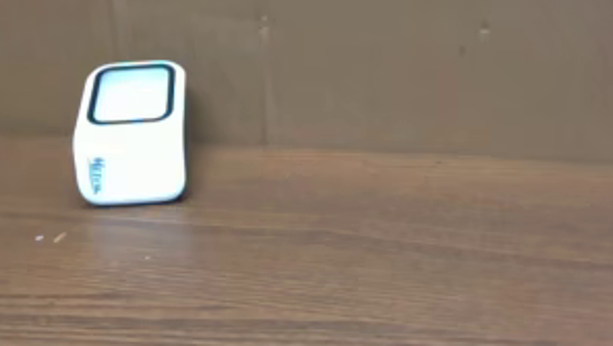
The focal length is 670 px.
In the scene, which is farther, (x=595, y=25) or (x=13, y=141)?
(x=13, y=141)

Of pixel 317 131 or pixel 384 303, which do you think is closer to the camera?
pixel 384 303

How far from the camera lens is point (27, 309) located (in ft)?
1.381

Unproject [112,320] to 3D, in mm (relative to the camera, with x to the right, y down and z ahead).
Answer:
(-121, 92, 412)

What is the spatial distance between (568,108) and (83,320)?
43.1 centimetres

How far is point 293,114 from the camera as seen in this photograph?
0.644 m

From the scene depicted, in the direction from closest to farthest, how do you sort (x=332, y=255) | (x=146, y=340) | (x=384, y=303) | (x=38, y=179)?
(x=146, y=340), (x=384, y=303), (x=332, y=255), (x=38, y=179)

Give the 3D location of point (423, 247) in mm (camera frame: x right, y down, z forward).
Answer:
(82, 53, 485)

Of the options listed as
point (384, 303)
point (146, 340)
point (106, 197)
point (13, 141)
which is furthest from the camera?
point (13, 141)

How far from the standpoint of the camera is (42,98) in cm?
69.1

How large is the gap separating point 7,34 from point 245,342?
45.6 centimetres

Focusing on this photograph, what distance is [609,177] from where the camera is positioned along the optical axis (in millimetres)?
580

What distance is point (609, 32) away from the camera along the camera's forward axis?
1.837ft

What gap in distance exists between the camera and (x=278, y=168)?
0.610 metres

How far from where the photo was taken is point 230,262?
47.0 centimetres

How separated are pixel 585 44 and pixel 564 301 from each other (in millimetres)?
242

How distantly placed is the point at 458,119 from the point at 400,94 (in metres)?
0.056

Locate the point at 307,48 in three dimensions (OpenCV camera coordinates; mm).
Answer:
(0, -113, 613)

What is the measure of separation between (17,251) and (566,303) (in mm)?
379

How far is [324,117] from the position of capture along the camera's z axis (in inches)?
25.15

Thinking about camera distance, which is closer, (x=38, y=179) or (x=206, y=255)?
(x=206, y=255)

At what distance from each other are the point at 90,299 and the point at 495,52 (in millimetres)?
386

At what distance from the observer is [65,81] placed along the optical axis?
0.677 metres
